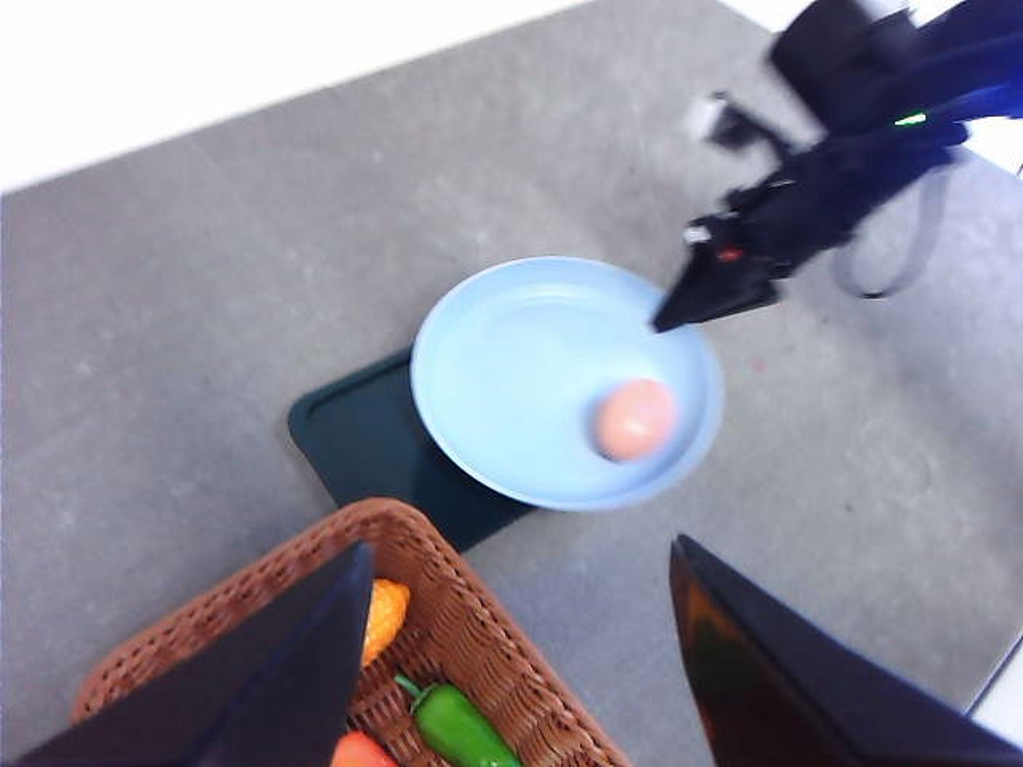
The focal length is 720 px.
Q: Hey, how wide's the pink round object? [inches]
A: 2.5 in.
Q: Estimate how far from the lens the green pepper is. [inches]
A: 14.9 in.
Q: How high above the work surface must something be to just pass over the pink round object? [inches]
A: 2.3 in.
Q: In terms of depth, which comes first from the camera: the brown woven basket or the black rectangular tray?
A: The brown woven basket.
